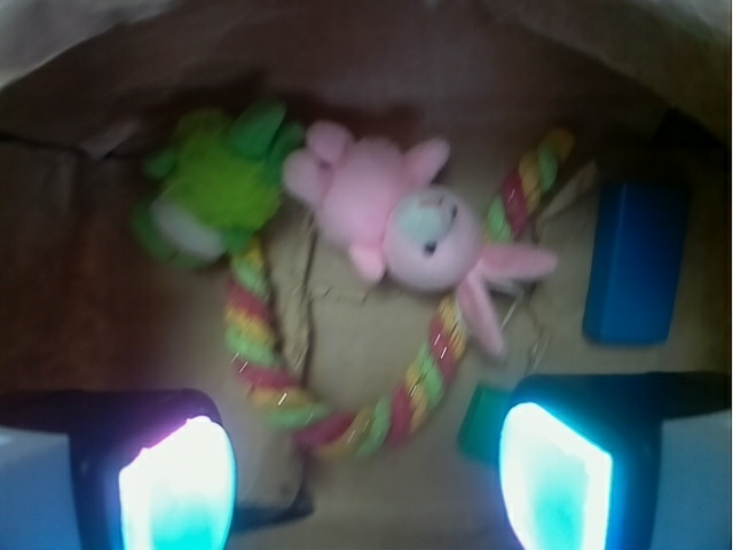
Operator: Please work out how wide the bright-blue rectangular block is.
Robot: 0.036 meters
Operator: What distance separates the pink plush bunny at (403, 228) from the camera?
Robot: 0.142 meters
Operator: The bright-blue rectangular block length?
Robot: 0.069 meters
